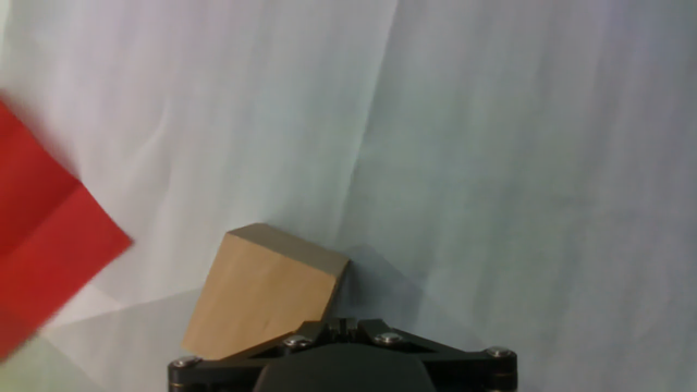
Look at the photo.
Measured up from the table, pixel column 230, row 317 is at 7cm.
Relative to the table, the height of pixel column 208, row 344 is 8cm.
